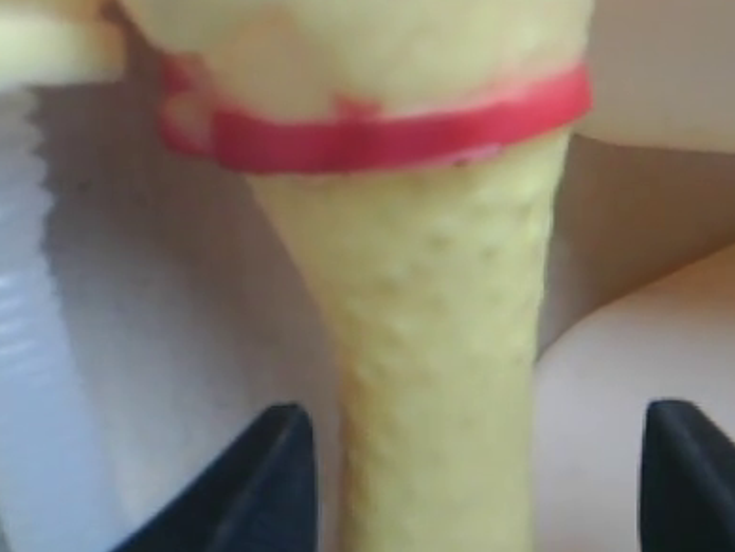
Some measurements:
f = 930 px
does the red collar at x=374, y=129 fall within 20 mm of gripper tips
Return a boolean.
false

